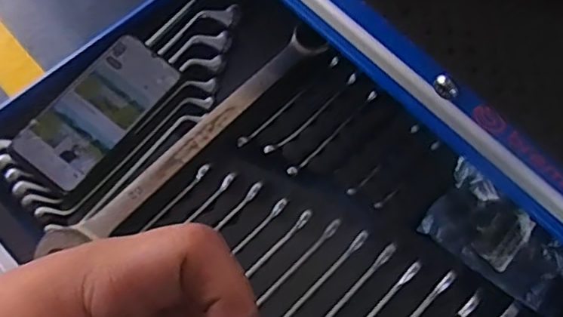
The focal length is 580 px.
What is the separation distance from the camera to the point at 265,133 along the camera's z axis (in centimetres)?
56.2

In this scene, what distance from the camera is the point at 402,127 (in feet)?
1.880

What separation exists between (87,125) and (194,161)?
0.353 feet

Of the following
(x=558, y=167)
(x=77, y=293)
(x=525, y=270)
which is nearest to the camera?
(x=77, y=293)

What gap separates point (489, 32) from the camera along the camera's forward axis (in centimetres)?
42.7

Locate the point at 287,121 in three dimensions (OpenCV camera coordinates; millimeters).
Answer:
(6, -36, 568)

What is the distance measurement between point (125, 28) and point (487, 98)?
0.357 metres

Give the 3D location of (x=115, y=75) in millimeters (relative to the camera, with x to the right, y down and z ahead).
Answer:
(-159, -80, 552)

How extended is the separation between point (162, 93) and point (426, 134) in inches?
10.32

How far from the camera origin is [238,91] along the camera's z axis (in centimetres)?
56.3

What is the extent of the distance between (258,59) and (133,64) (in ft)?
0.409

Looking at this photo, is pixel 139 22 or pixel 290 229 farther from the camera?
pixel 139 22

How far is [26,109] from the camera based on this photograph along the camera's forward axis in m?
0.539

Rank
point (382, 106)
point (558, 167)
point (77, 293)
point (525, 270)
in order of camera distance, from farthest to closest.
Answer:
1. point (382, 106)
2. point (525, 270)
3. point (558, 167)
4. point (77, 293)

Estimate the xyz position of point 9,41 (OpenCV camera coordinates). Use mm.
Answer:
(-701, -302, 1484)

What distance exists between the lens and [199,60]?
58.5 centimetres

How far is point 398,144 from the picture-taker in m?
0.568

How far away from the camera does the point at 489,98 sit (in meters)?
0.421

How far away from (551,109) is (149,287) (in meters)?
0.332

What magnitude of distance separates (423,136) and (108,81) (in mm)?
310

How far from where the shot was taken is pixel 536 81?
0.410 m

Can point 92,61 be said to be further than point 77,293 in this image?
Yes
